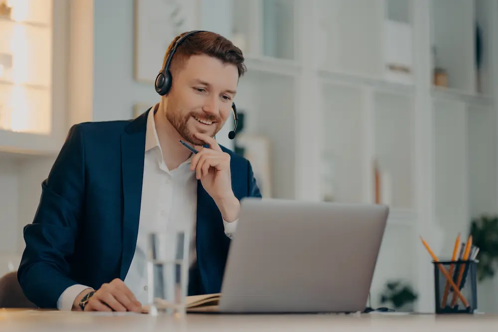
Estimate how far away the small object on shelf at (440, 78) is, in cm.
805.7
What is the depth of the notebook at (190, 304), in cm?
189.3
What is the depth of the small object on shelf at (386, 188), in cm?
728.7
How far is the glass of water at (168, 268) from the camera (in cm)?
177.0
